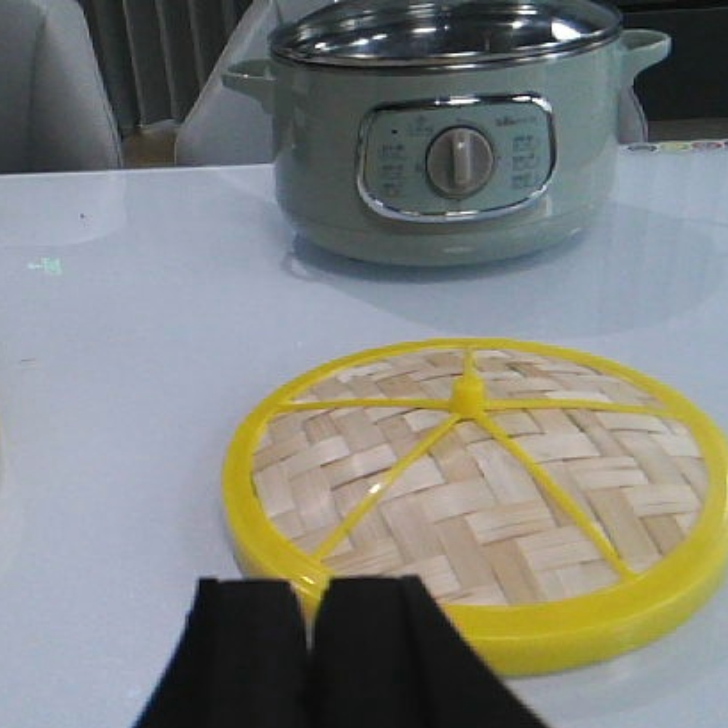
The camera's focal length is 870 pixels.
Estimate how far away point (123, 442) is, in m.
0.449
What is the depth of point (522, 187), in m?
0.539
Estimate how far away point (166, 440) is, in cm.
44.8
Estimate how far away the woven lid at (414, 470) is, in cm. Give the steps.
Real size ≈ 21.1 cm
Endpoints: (249, 418), (722, 569)
Size in the image = √((722 − 249)² + (569 − 418)²) = 497 px
Distance = focal length × real size / size in the image = 870 × 21.1 / 497 = 36.9 cm
